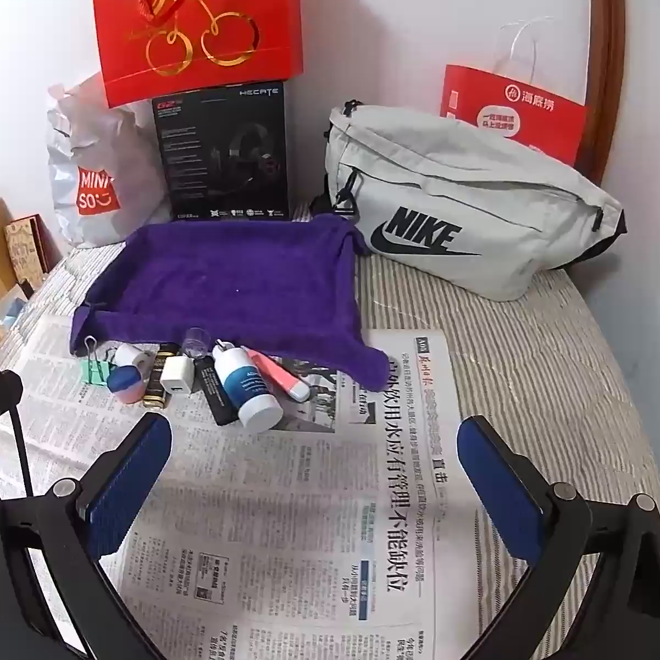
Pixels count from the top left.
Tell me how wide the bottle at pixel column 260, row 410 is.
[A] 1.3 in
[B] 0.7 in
A
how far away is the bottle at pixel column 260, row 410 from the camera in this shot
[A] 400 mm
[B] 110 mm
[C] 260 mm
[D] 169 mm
C
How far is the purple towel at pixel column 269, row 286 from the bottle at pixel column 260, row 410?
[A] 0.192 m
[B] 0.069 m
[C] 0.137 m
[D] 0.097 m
A
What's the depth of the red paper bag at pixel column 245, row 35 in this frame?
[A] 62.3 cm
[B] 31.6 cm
B
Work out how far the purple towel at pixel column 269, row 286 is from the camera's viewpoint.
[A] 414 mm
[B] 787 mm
A
